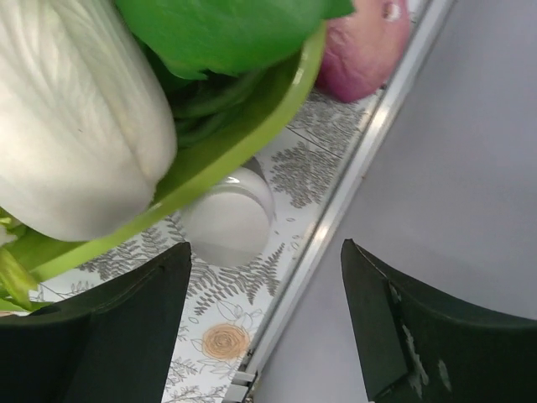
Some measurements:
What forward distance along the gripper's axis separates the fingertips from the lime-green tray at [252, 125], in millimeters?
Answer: Approximately 42 mm.
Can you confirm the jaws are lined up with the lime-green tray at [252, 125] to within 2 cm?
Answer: no
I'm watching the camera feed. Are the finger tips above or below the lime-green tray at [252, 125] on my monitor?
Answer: Below.
